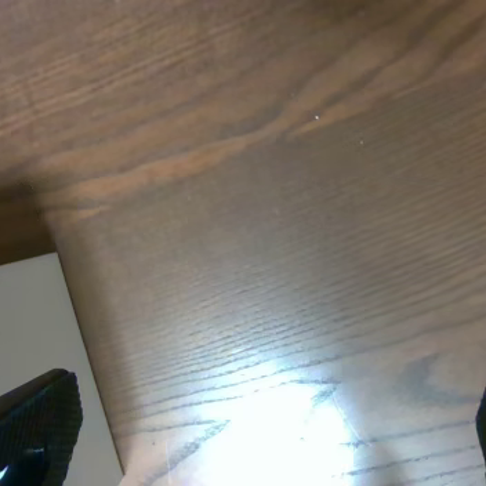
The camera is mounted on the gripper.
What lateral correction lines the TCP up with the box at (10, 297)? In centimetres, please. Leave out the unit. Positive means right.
-17.2
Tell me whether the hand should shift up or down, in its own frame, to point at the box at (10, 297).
down
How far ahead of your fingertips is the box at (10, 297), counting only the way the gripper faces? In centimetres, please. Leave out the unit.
17.8
